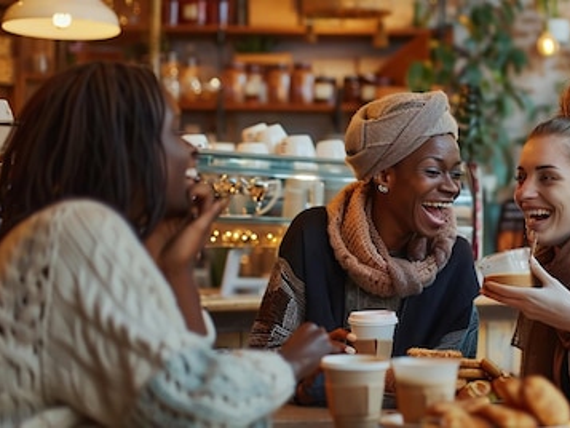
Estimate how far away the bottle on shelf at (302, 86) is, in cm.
857.8
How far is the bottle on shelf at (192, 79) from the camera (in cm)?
832.0
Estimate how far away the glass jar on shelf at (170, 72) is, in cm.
790.4
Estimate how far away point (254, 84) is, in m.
8.562
